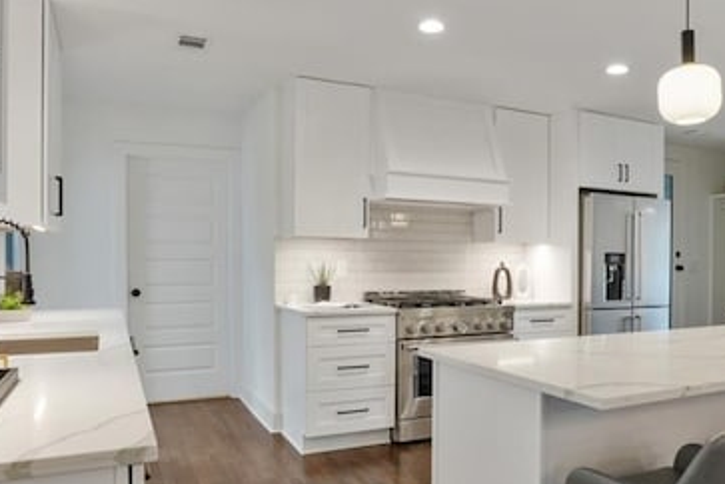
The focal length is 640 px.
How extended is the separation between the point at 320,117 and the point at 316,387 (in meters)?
1.79

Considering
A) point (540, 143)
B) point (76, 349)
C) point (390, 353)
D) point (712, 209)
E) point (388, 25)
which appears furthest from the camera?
point (712, 209)

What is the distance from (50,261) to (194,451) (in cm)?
203

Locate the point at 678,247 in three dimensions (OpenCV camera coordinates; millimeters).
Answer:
(3449, 55, 6611)

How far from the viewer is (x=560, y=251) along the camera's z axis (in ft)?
16.9

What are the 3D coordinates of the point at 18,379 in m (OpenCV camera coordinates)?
(-0.91, 0.37, 1.82)

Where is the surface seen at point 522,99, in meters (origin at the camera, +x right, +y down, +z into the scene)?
(1.23, -1.09, 4.78)

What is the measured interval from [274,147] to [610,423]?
10.7ft

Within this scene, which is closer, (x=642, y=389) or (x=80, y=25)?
(x=642, y=389)

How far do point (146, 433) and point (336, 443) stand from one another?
121 inches

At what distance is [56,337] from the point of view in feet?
9.33

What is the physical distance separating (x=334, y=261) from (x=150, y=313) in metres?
1.70

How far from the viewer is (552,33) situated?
3317 millimetres

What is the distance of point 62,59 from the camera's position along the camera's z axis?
4103 mm

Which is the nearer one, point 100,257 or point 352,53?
point 352,53

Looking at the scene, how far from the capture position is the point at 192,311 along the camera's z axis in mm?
5606

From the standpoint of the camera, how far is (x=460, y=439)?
7.28ft

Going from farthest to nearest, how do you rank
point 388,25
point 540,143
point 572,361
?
point 540,143 > point 388,25 > point 572,361

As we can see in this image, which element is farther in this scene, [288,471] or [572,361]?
[288,471]

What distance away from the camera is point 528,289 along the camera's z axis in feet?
17.8

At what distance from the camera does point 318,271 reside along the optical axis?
4787 mm

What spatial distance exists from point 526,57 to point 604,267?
6.90 ft

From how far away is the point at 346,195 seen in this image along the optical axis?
4465 millimetres
